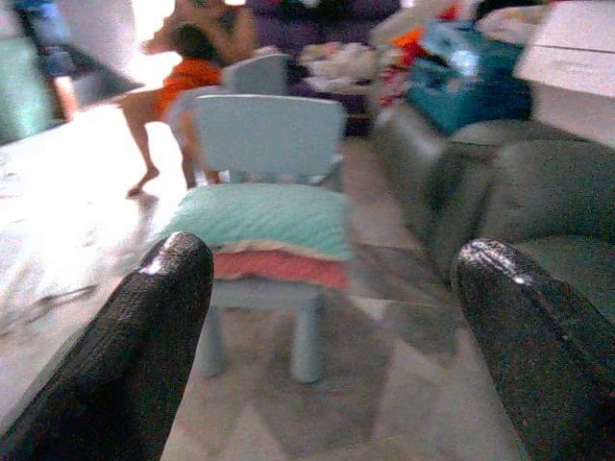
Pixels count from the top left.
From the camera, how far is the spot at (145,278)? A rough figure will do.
8 cm.
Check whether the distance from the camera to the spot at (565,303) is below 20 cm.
Yes.
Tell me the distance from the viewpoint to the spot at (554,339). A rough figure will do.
7 cm.
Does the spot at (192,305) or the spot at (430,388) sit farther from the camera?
The spot at (430,388).
